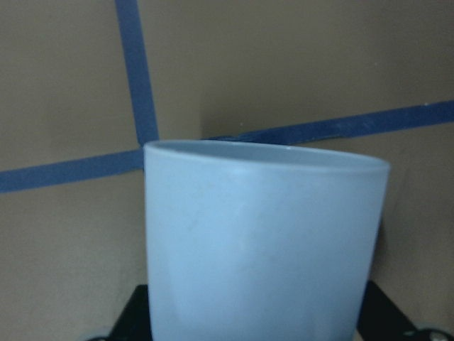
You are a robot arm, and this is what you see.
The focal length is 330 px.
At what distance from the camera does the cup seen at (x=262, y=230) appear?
9.2 centimetres
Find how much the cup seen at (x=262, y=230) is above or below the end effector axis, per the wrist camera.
up 4.8 centimetres
